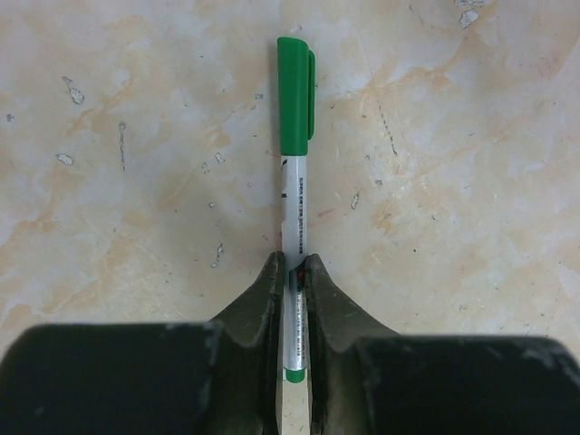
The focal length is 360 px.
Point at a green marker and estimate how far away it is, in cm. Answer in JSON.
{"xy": [294, 54], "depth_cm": 12.5}
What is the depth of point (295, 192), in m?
0.137
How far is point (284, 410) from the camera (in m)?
0.170
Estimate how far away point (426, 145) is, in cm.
15.0
